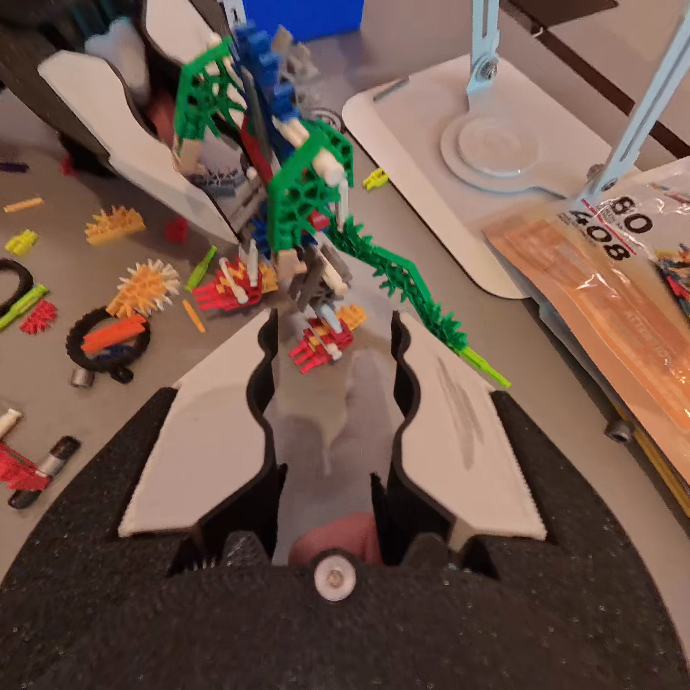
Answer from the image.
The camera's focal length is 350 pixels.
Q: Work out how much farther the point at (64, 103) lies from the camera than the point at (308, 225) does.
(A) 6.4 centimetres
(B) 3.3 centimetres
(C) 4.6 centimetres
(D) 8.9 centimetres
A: (B)
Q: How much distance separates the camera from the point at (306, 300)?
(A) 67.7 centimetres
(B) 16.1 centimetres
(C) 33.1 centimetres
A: (B)
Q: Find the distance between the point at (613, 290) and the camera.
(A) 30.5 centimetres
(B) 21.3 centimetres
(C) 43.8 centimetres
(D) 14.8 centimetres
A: (B)
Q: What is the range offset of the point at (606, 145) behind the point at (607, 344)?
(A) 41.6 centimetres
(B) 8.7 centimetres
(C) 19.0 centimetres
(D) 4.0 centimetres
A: (B)
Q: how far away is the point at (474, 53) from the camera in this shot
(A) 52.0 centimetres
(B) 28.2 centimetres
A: (B)
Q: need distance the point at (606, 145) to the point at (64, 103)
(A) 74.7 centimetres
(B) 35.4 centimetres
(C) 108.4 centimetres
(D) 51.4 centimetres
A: (B)
